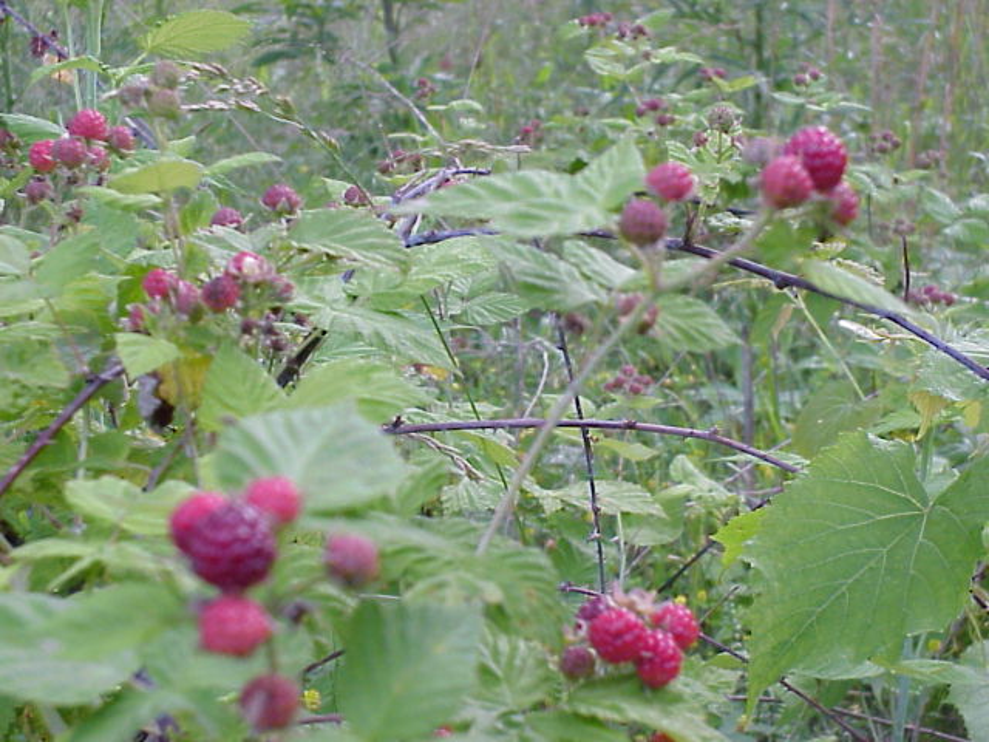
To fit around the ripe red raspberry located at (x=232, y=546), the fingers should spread 12 mm.
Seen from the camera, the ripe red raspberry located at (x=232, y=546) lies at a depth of 231 mm.
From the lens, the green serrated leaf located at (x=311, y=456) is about 248 mm away.
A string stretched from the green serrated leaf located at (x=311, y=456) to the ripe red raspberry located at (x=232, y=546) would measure 23 mm.
